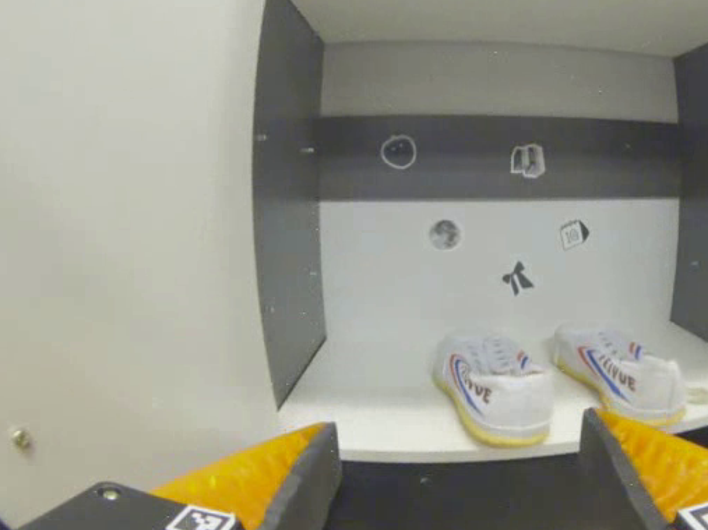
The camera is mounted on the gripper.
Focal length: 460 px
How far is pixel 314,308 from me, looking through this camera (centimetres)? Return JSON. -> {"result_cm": 60.5}
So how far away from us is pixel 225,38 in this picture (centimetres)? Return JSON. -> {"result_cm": 26.2}
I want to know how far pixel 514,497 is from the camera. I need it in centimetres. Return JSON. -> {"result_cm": 53.7}
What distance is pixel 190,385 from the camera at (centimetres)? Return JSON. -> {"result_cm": 25.8}
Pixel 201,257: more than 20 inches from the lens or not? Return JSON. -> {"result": false}
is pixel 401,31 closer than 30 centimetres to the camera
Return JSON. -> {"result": false}
